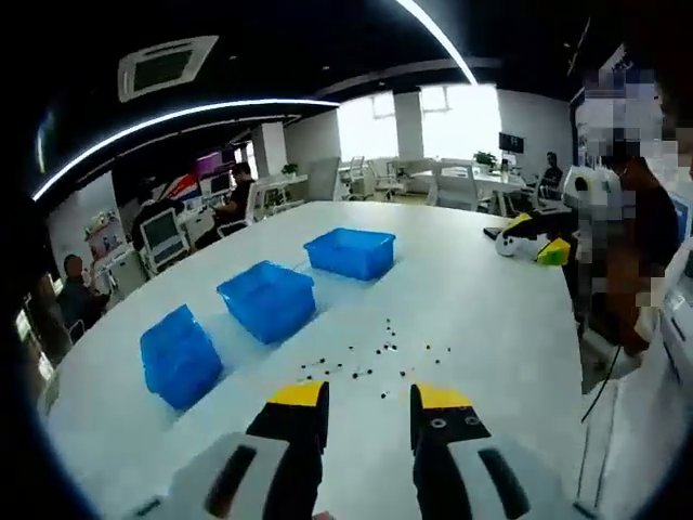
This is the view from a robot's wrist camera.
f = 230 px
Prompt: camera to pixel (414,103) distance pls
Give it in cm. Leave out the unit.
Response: 328.1

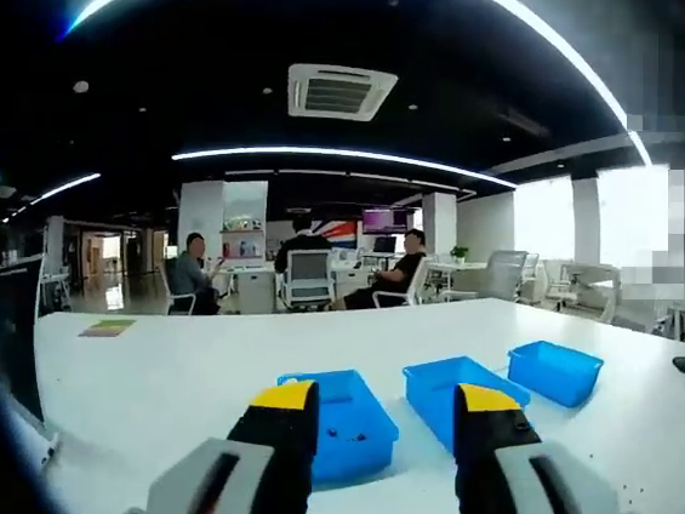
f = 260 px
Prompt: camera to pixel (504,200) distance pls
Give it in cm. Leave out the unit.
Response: 408.8

